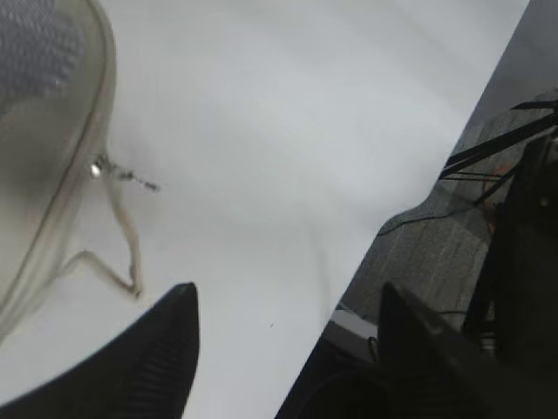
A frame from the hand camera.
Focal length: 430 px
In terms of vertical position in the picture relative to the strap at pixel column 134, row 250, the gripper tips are further down.
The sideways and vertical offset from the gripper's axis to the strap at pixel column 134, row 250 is 10.0 cm left and 6.2 cm down.
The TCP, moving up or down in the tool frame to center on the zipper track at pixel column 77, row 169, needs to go 2.9 cm up.
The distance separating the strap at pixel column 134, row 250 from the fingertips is 19.4 cm.
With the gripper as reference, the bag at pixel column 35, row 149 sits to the left.
